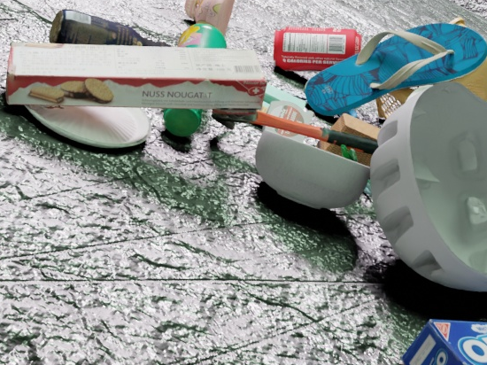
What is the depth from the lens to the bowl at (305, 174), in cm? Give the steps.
Edges: (255, 152), (363, 191)
Actual size across the line of sight ≈ 13.1 cm
Size in the image = sqrt((363 - 255)^2 + (191 - 152)^2) = 115 px
Focal length ≈ 810 px
Distance from the camera = focal length * actual size / size in the image = 810 * 13.1 / 115 = 92.3 cm
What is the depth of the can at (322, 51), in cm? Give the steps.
Edges: (273, 45), (360, 49)
Actual size across the line of sight ≈ 14.6 cm
Size in the image = sqrt((360 - 273)^2 + (49 - 45)^2) = 87 px
Distance from the camera = focal length * actual size / size in the image = 810 * 14.6 / 87 = 135.9 cm
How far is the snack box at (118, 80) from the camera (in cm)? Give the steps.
Edges: (6, 73), (265, 80)
Actual size across the line of sight ≈ 28.2 cm
Size in the image = sqrt((265 - 6)^2 + (80 - 73)^2) = 259 px
Distance from the camera = focal length * actual size / size in the image = 810 * 28.2 / 259 = 88.2 cm
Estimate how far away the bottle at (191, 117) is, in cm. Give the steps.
Edges: (208, 23), (172, 136)
Actual size across the line of sight ≈ 15.2 cm
Size in the image = sqrt((208 - 172)^2 + (136 - 23)^2) = 119 px
Distance from the camera = focal length * actual size / size in the image = 810 * 15.2 / 119 = 103.5 cm
